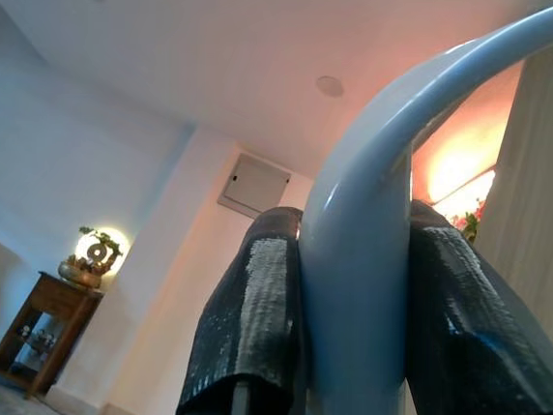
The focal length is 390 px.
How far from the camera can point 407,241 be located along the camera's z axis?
0.07 m

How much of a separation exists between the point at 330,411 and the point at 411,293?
29 millimetres

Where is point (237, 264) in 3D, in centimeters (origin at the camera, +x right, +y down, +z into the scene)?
(-0.7, 1.0, 7.0)

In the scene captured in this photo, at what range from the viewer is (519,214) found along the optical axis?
3.134 feet

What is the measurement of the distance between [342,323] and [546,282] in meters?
1.05

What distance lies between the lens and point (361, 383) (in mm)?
73

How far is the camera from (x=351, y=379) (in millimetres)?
72

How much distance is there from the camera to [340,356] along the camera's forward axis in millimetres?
71

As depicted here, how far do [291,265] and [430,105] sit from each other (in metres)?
0.04

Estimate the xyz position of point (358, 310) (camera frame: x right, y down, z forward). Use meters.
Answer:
(0.014, 0.018, 0.068)

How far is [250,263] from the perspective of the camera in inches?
2.70

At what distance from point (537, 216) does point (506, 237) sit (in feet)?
0.33

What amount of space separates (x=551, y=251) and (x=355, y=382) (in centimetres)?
106.9

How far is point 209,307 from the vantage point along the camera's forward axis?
0.07 m

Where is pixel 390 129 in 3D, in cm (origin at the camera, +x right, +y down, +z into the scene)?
(1.8, -1.2, 6.2)

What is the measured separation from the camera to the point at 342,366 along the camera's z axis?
72mm

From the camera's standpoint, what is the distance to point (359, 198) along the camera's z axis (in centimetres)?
6.4
